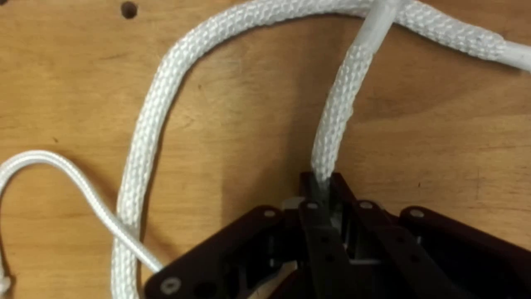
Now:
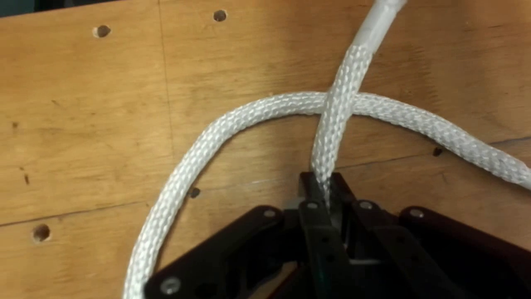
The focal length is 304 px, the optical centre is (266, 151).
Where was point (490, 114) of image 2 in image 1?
out of view
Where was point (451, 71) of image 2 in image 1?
out of view
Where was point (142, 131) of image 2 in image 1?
out of view
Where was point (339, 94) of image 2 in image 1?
moved
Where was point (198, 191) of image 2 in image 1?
[7, 0]
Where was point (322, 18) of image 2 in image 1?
out of view
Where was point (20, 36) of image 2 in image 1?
out of view
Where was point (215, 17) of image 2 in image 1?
out of view
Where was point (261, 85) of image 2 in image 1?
out of view
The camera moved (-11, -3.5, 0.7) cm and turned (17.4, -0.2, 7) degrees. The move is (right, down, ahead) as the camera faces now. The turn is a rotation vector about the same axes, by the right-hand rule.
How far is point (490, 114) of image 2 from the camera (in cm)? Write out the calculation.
Match in image 1: out of view, so can't triangulate
Estimated depth ≈ 18.8 cm
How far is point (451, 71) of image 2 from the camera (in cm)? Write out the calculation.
Match in image 1: out of view, so can't triangulate
Estimated depth ≈ 19.5 cm
